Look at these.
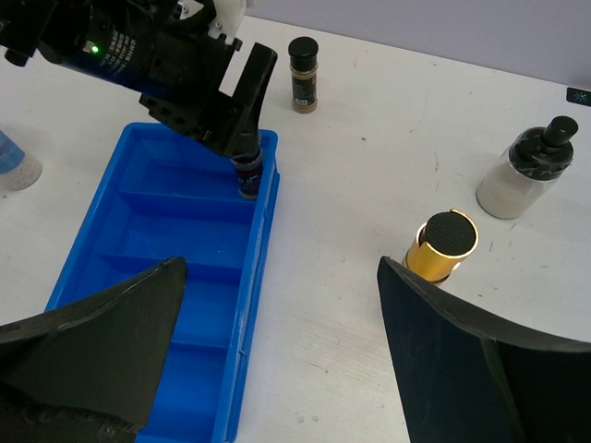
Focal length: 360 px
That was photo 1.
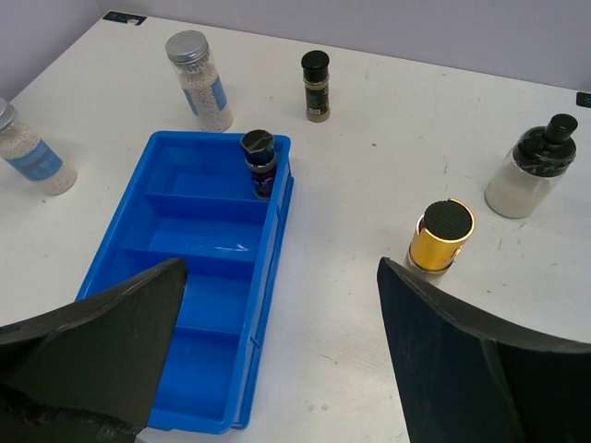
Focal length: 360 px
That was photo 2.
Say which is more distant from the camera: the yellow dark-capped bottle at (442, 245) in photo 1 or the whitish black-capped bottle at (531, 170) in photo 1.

whitish black-capped bottle

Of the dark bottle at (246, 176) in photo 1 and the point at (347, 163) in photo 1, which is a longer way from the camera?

point at (347, 163) in photo 1

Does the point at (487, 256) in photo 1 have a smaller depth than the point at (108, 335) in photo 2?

nope

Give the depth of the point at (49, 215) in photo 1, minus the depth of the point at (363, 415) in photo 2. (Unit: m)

0.123

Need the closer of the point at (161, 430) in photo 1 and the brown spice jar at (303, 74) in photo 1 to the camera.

point at (161, 430) in photo 1

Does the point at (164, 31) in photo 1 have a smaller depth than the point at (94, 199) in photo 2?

yep

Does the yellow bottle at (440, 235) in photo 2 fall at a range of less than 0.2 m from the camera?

nope

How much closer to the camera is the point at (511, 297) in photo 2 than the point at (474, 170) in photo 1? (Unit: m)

0.080

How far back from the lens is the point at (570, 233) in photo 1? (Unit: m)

0.456

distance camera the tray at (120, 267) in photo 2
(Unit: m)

0.440

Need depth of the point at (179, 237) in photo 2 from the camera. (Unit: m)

0.507

